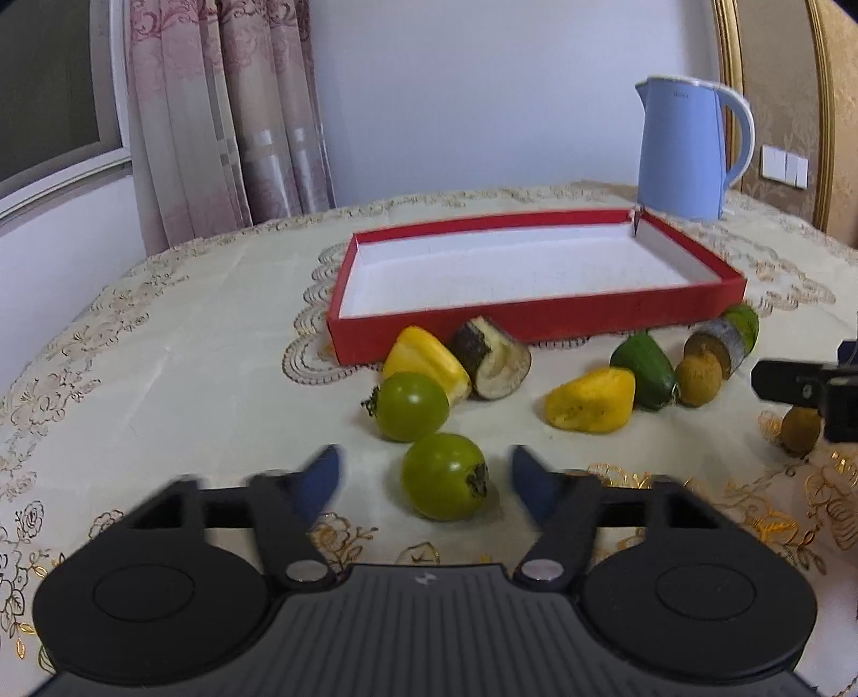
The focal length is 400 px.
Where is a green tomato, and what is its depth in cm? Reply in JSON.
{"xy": [445, 470], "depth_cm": 14.1}
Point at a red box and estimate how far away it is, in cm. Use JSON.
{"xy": [552, 274], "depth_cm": 33.3}
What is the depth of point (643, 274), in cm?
32.3
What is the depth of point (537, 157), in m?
1.082
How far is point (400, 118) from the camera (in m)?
1.118
